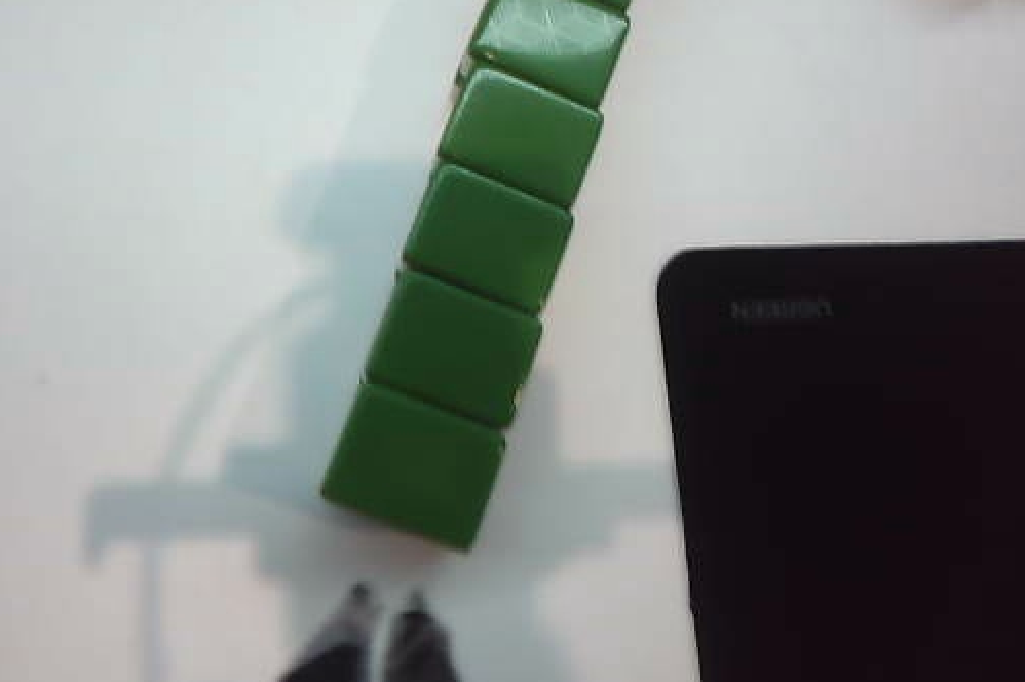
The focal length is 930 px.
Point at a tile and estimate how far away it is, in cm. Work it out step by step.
Pixel: (411, 467)
Edges: (339, 438), (489, 494)
Size in pixels = √((489 − 339)² + (494 − 438)²) = 160 px
Physical size ≈ 4.3 cm
Distance = focal length × physical size ÷ size in pixels = 930 × 4.3 ÷ 160 = 25.0 cm
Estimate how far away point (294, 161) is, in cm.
31.0
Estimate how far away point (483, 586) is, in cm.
29.1
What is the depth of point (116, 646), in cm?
27.2
